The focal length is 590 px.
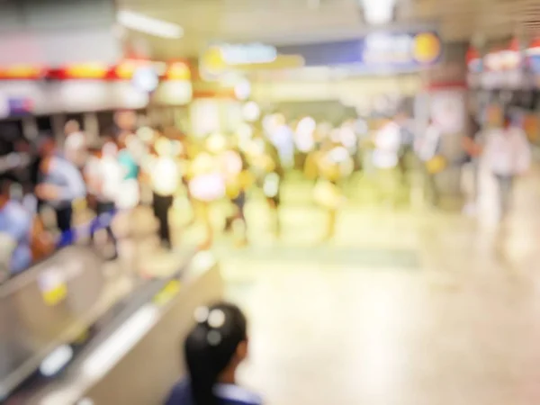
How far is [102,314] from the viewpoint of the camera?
4.32 m

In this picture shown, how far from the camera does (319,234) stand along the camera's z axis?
9742 millimetres

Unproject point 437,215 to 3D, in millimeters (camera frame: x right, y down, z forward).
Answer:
(3047, 237, 10742)

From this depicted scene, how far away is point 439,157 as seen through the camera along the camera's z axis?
36.4 ft

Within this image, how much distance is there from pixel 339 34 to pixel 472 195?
5.98 m

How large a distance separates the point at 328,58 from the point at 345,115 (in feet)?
29.6

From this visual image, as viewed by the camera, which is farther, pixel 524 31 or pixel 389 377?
pixel 524 31

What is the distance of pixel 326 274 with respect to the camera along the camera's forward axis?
7.61m

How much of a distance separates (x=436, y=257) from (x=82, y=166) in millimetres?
5145

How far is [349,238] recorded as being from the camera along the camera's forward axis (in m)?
9.40

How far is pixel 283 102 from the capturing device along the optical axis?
55.1ft

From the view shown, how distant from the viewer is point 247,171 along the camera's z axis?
29.3ft

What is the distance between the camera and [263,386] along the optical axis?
4.66 meters

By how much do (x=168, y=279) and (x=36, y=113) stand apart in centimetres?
569

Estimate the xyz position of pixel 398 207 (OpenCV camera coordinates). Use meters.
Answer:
(2.51, 0.10, 11.58)

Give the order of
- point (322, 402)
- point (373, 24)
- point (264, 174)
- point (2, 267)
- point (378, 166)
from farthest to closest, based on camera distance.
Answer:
point (378, 166) → point (264, 174) → point (373, 24) → point (2, 267) → point (322, 402)

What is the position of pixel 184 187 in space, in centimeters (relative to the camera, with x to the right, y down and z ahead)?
(-134, -23, 932)

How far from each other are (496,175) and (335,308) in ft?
13.1

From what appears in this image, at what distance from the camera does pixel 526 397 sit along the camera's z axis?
439 cm

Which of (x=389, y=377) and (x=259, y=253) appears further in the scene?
(x=259, y=253)

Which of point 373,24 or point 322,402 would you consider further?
point 373,24

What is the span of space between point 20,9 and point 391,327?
167 inches

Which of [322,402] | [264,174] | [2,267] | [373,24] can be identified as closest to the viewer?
[322,402]
